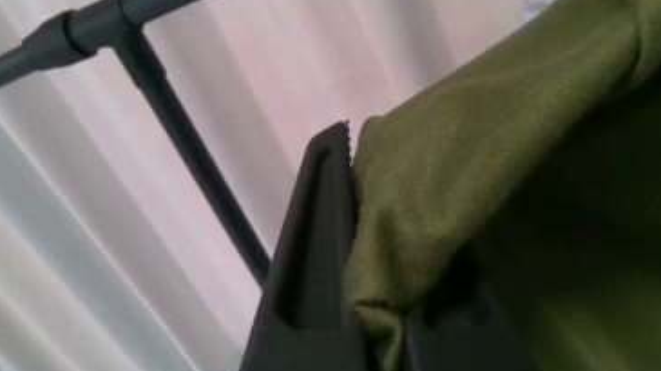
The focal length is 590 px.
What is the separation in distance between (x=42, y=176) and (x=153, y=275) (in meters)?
0.36

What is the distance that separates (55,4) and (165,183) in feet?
1.49

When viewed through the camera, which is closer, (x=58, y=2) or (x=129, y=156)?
(x=58, y=2)

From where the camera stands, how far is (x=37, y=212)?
1310 mm

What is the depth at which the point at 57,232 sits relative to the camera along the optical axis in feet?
4.40

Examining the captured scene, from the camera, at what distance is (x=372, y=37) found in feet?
3.47

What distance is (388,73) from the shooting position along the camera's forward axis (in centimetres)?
110.0

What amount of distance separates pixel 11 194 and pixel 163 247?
1.201 ft

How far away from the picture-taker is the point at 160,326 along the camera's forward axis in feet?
5.02

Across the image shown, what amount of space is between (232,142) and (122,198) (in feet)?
1.15

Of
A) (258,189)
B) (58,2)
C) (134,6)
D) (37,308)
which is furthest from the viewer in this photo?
(37,308)

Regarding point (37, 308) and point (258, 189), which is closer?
point (258, 189)

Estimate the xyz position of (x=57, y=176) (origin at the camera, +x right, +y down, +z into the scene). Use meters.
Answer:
(-0.597, -0.020, 1.253)

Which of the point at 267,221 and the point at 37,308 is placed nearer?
the point at 267,221

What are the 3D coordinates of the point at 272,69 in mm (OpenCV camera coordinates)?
(-112, -225, 1121)

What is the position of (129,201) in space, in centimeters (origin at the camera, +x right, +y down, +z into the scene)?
(-47.0, 3.8, 135.5)

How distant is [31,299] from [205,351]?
0.47 metres

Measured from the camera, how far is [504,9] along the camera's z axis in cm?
101.1

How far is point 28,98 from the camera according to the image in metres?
1.16

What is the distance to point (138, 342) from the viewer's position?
5.018 feet

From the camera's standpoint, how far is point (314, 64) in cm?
110.6

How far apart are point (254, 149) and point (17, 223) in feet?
1.96

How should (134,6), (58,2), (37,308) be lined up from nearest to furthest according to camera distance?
(134,6)
(58,2)
(37,308)
